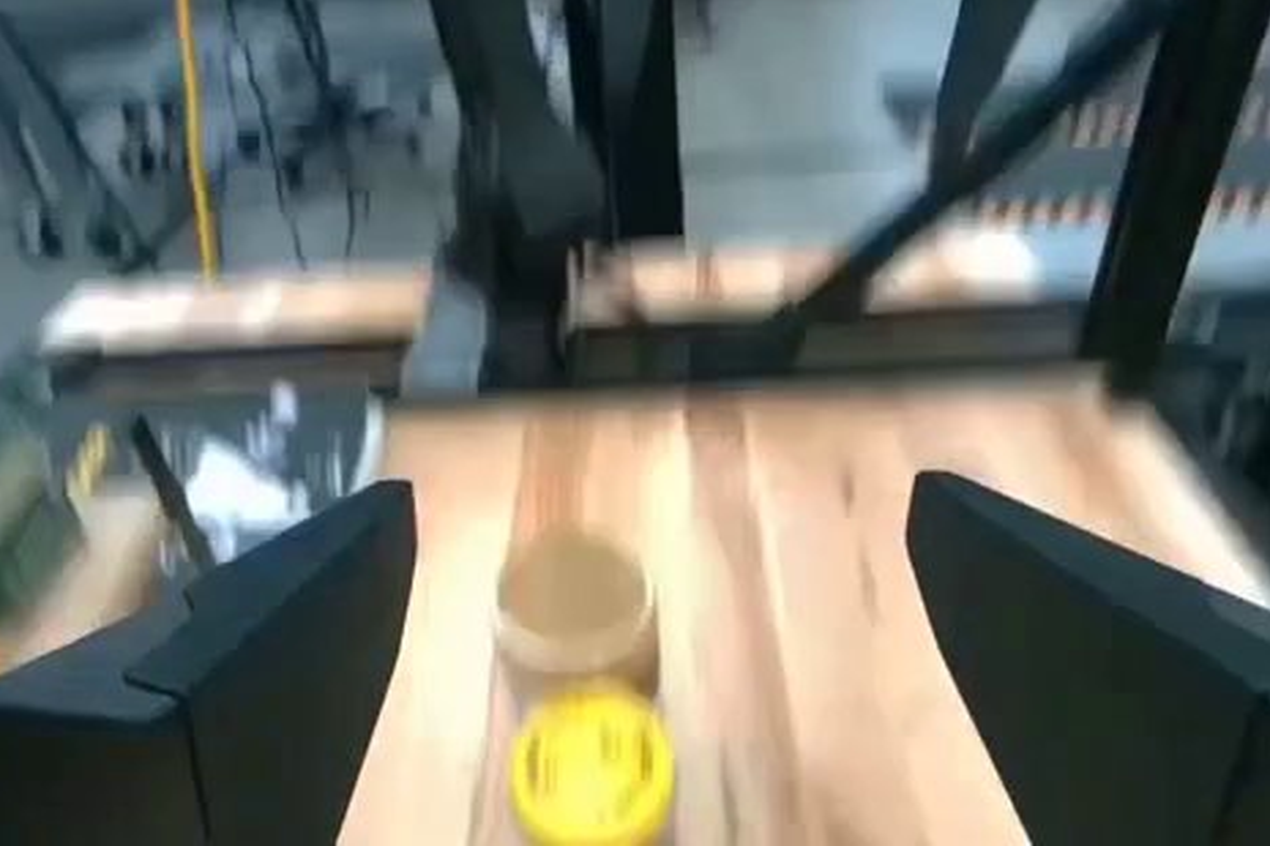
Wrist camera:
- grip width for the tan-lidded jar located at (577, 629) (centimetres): 5.3
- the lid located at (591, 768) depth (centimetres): 25.3
